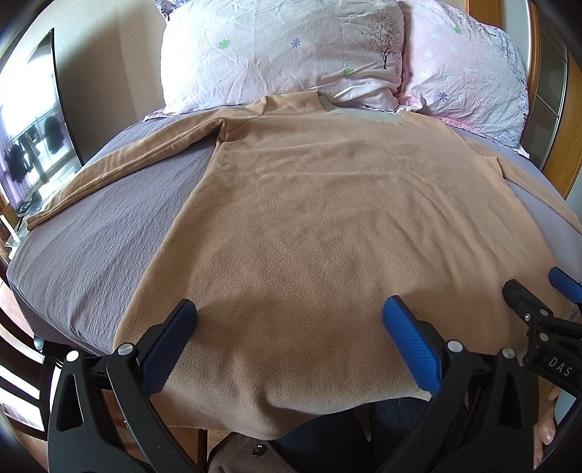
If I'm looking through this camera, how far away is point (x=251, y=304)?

Roughly 0.114m from the viewpoint.

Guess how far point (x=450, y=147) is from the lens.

That's 0.263m.

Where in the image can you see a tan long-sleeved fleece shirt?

(x=327, y=226)

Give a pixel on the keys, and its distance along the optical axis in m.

I don't see any keys in this image.

